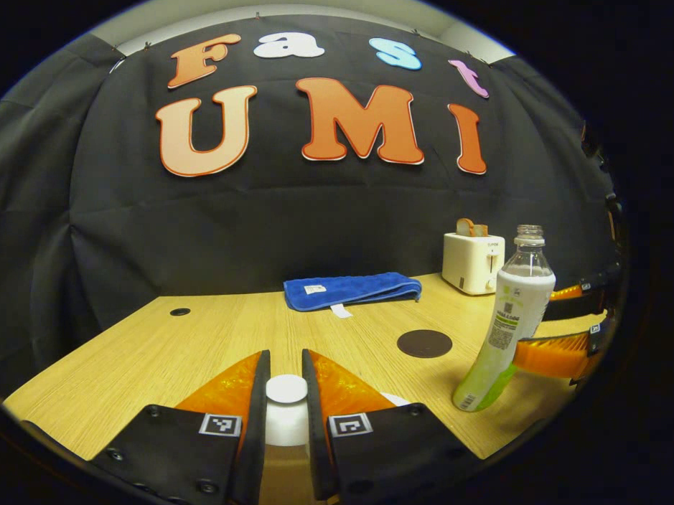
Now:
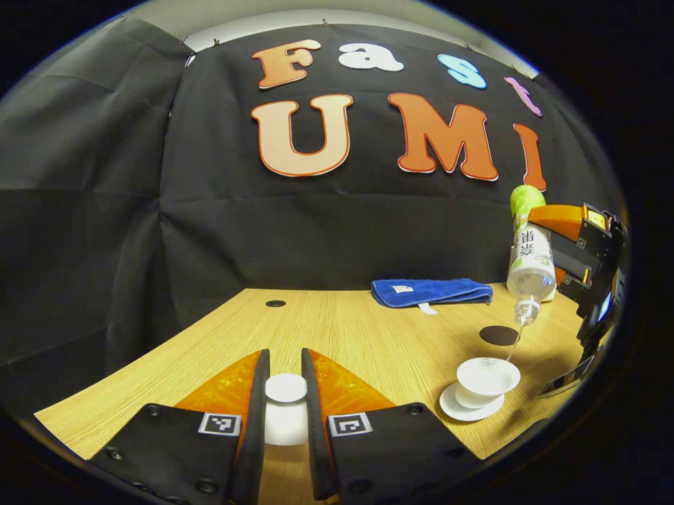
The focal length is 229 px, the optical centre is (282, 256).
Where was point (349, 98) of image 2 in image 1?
[253, 88]
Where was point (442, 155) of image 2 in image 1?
[355, 139]
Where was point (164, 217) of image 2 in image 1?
[74, 229]
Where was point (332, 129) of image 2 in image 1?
[232, 123]
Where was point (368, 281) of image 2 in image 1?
[281, 282]
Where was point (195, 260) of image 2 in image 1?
[106, 270]
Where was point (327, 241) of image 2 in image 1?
[229, 242]
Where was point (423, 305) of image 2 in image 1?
[336, 306]
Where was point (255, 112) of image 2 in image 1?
[159, 113]
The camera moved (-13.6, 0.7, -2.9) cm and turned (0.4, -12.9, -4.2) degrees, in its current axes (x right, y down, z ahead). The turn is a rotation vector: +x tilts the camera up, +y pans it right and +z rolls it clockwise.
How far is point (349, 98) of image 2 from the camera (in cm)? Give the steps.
Match in image 1: (253, 88)
Lens distortion: too large to triangulate
Depth ≈ 53.1 cm
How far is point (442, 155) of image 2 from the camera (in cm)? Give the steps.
Match in image 1: (355, 139)
Lens distortion: too large to triangulate
Depth ≈ 48.7 cm
